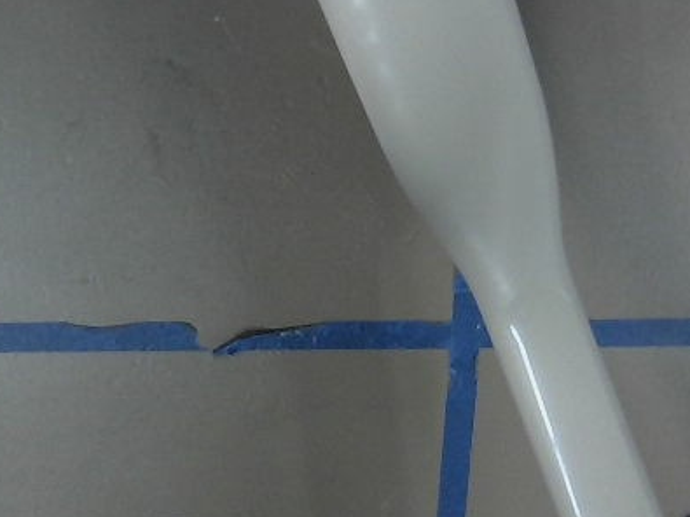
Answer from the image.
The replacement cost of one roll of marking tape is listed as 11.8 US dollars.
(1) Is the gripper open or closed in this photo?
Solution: This cannot be determined, as no gripper fingers or jaws are visible in the photo.
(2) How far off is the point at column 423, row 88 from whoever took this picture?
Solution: 16.9 centimetres
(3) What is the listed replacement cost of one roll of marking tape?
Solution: The listed replacement cost is 11.8 US dollars.
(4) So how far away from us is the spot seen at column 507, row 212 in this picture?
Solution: 17.9 centimetres
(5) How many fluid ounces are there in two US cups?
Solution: 16 fluid ounces
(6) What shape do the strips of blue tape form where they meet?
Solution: A cross
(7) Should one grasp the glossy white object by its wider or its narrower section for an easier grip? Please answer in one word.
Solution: Narrower
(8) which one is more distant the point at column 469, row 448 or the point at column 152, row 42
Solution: The point at column 469, row 448
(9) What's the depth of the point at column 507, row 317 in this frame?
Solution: 18.6 centimetres
